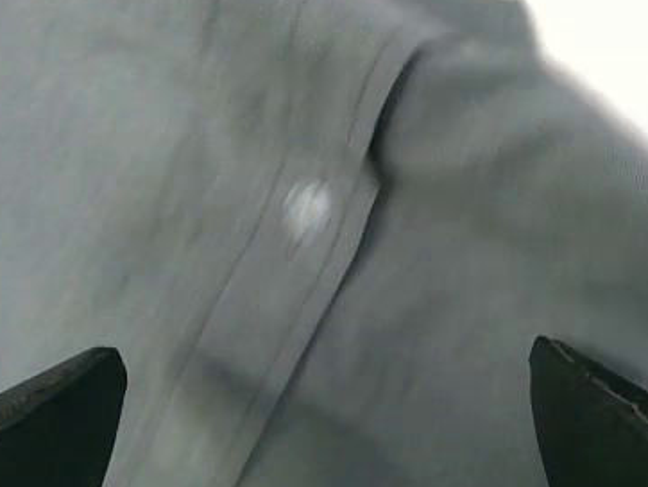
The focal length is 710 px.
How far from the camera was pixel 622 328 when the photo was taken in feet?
0.518

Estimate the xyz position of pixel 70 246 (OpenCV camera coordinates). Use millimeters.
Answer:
(-74, 1, 211)

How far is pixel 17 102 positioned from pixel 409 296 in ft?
0.441

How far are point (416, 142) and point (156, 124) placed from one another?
0.250 ft

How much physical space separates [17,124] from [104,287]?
0.058 meters

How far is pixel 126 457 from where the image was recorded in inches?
7.91

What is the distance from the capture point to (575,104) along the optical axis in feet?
0.530

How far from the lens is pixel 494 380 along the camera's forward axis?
0.169 meters

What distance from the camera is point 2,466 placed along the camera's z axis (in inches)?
3.87

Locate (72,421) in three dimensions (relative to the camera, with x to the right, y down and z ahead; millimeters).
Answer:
(-43, 31, 122)

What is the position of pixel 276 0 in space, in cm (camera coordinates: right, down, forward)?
(-1.2, -6.2, 18.3)

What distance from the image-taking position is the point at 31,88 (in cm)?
21.7

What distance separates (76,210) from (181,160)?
3.8 centimetres

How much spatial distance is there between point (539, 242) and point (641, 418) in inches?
2.78

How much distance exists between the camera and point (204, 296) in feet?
0.639

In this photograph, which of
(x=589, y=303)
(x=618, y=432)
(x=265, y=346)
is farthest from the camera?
(x=265, y=346)

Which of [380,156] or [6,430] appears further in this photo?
[380,156]

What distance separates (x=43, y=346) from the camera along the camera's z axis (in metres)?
0.216

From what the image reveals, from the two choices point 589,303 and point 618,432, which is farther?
point 589,303

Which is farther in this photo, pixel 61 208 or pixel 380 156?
pixel 61 208

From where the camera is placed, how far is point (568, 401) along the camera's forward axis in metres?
0.122

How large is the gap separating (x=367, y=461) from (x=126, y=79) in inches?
4.93

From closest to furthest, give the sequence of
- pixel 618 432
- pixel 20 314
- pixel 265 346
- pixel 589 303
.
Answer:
pixel 618 432, pixel 589 303, pixel 265 346, pixel 20 314
